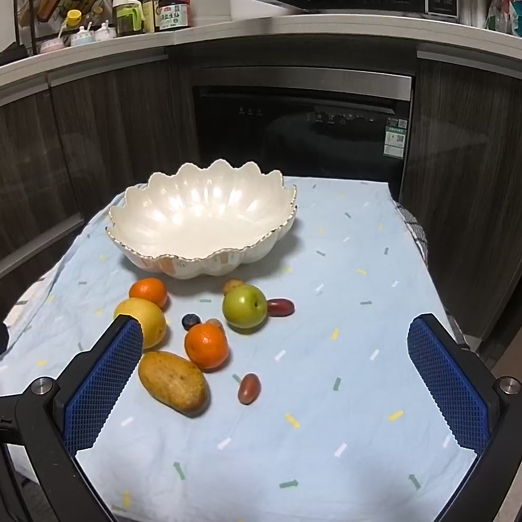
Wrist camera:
Relative to the light blue cloth @ (349, 386), is steering to the right a move toward or away from it? Answer: Toward.
Would the mango be right of centre in a horizontally flipped copy of this image? Answer: Yes.
